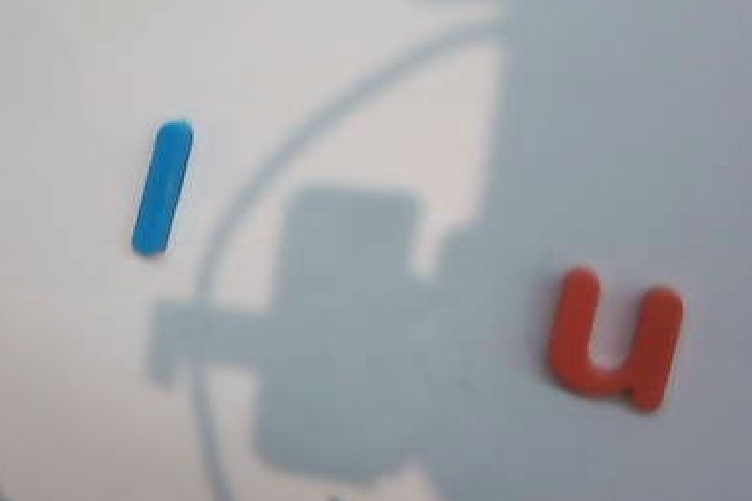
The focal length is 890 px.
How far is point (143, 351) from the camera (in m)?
0.215
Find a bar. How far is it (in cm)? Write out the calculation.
Pixel: (165, 188)
Edge pixels: (147, 254), (177, 123)
Span in pixels = √((177 - 147)² + (254 - 123)²) = 134 px
True span ≈ 3.2 cm
Depth = focal length × true span / span in pixels = 890 × 3.2 / 134 = 21.3 cm
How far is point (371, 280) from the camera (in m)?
0.195
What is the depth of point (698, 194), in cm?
17.2
